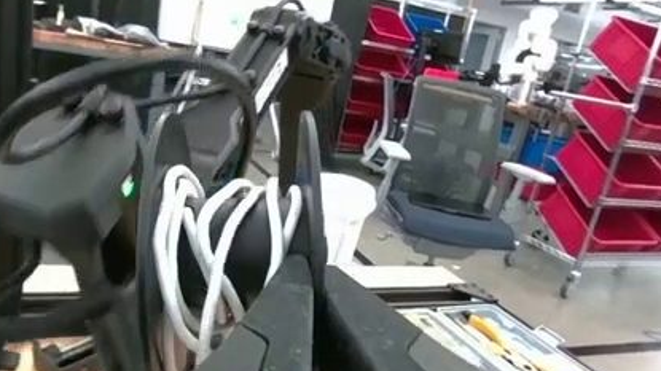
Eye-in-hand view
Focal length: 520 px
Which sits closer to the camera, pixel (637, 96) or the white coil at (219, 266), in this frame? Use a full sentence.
Between pixel (637, 96) and the white coil at (219, 266), the one that comes first in depth is the white coil at (219, 266).
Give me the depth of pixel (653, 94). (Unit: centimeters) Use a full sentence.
From where the picture was taken, pixel (653, 94) is about 305.4 cm away.
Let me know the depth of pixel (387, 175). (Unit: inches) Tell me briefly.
From the lens, pixel (387, 175) is about 93.3 in away.
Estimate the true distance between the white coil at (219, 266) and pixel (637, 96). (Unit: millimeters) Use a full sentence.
Going straight from the white coil at (219, 266) to pixel (637, 96) covers 3279 mm.
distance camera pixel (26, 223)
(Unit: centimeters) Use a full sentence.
From the viewpoint of this photo, pixel (26, 223) is 20.7 cm away.
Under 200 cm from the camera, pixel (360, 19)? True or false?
false
